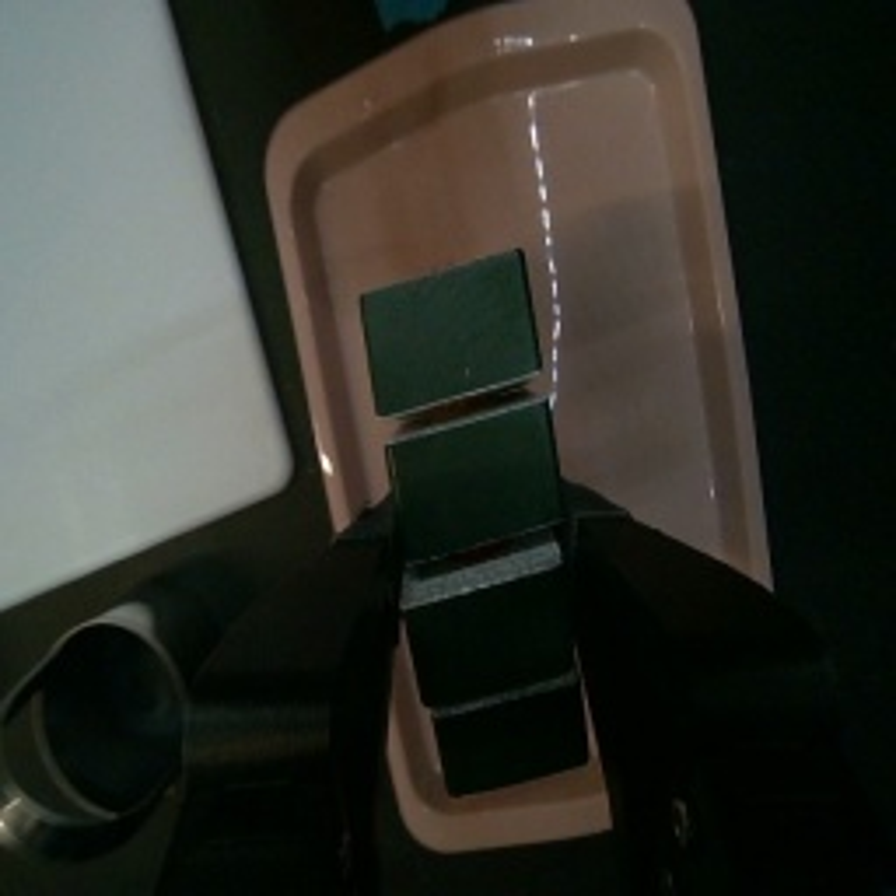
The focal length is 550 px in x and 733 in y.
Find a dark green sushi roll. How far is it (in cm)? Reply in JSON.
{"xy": [456, 348], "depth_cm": 10.3}
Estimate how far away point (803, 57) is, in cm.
18.8
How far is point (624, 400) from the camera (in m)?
0.203
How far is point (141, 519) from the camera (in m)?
0.213
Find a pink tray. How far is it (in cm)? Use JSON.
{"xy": [631, 215], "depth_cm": 19.5}
